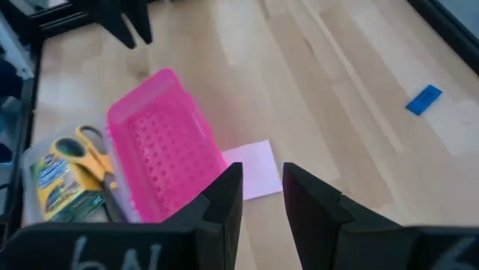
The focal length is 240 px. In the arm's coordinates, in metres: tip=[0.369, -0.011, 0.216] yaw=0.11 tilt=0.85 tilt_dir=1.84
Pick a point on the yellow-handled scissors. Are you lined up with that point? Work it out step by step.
Yellow-handled scissors: pixel (90, 153)
Going straight down, the gripper lands at: (277, 230)
Gap right in the image ≈ -0.266 m
Gap up in the image ≈ 0.108 m
Image right, in the arm's axes = (cos(yaw), sin(yaw)) = (cos(0.11), sin(0.11)) = (0.994, 0.110)
Image up, in the arm's axes = (-sin(yaw), cos(yaw)) = (-0.110, 0.994)
Move = gap right · image right + gap up · image up = -0.266 · (0.994, 0.110) + 0.108 · (-0.110, 0.994) = (-0.276, 0.078) m
New position = tip + move = (0.369, -0.011) + (-0.276, 0.078) = (0.093, 0.067) m
Length of the move = √((-0.276)² + 0.078²) = 0.287 m
Lined up (within 0.02 m)? 0.287 ≥ 0.02, so no
